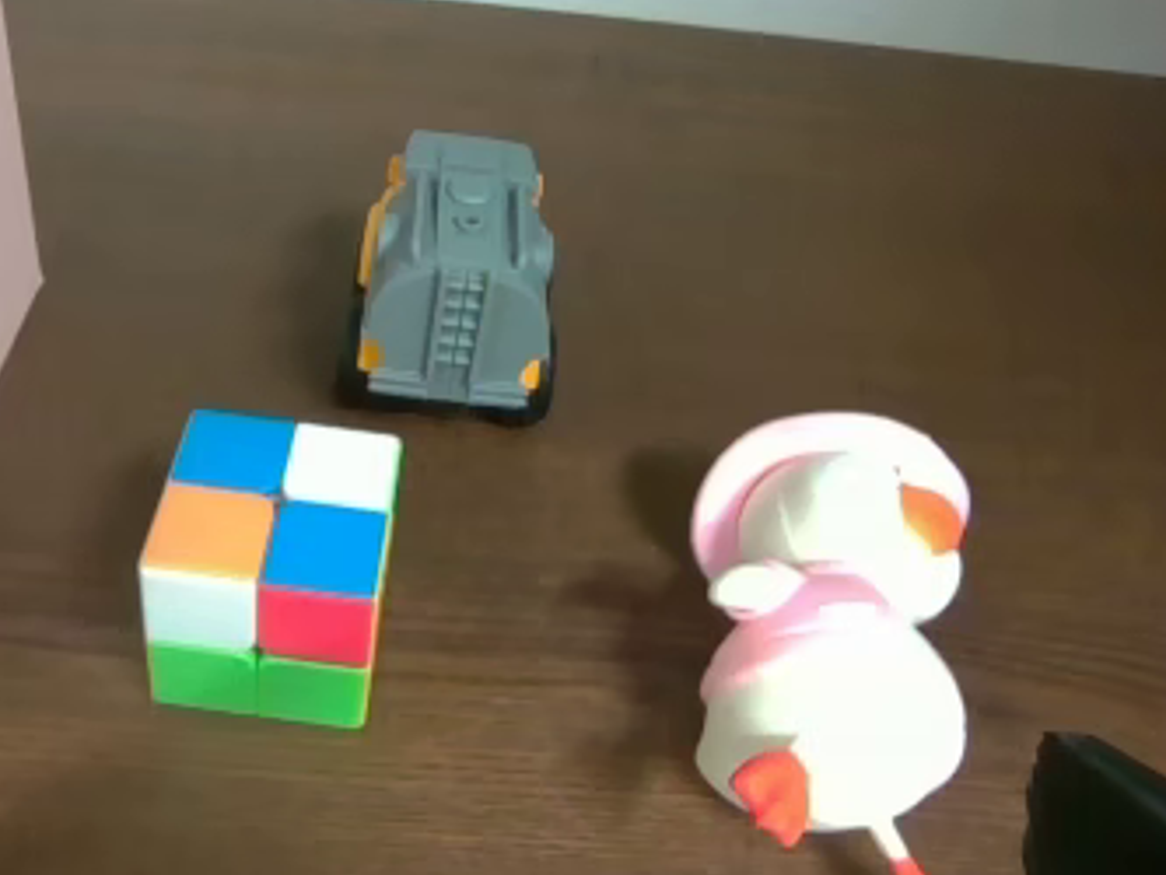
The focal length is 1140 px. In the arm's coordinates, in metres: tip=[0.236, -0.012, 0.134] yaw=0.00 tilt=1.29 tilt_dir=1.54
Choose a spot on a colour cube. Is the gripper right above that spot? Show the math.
Colour cube: pixel (274, 516)
Going straight down, the gripper lands: below the image
Gap right in the image ≈ -0.022 m
Gap up in the image ≈ 0.119 m
Image right, in the arm's axes = (cos(yaw), sin(yaw)) = (cos(0.00), sin(0.00)) = (1.000, 0.000)
Image up, in the arm's axes = (-sin(yaw), cos(yaw)) = (0.000, 1.000)
Move = gap right × image right + gap up × image up = -0.022 × (1.000, 0.000) + 0.119 × (0.000, 1.000) = (-0.022, 0.119) m
Target = tip + move = (0.236, -0.012) + (-0.022, 0.119) = (0.214, 0.107) m
Length of the move = √((-0.022)² + 0.119²) = 0.121 m
Lined up (within 0.02 m)? 0.121 ≥ 0.02, so no
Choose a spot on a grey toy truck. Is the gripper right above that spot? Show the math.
Grey toy truck: pixel (453, 344)
Going straight down, the gripper lands: below the image
Gap right in the image ≈ 0.019 m
Gap up in the image ≈ 0.191 m
Image right, in the arm's axes = (cos(yaw), sin(yaw)) = (cos(0.00), sin(0.00)) = (1.000, 0.000)
Image up, in the arm's axes = (-sin(yaw), cos(yaw)) = (0.000, 1.000)
Move = gap right × image right + gap up × image up = 0.019 × (1.000, 0.000) + 0.191 × (0.000, 1.000) = (0.019, 0.191) m
Target = tip + move = (0.236, -0.012) + (0.019, 0.191) = (0.255, 0.179) m
Length of the move = √(0.019² + 0.191²) = 0.192 m
Lined up (within 0.02 m)? 0.192 ≥ 0.02, so no
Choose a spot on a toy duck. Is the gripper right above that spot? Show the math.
Toy duck: pixel (835, 502)
Going straight down, the gripper lands: below the image
Gap right in the image ≈ 0.110 m
Gap up in the image ≈ 0.141 m
Image right, in the arm's axes = (cos(yaw), sin(yaw)) = (cos(0.00), sin(0.00)) = (1.000, 0.000)
Image up, in the arm's axes = (-sin(yaw), cos(yaw)) = (0.000, 1.000)
Move = gap right × image right + gap up × image up = 0.110 × (1.000, 0.000) + 0.141 × (0.000, 1.000) = (0.110, 0.141) m
Target = tip + move = (0.236, -0.012) + (0.110, 0.141) = (0.346, 0.129) m
Length of the move = √(0.110² + 0.141²) = 0.179 m
Lined up (within 0.02 m)? 0.179 ≥ 0.02, so no
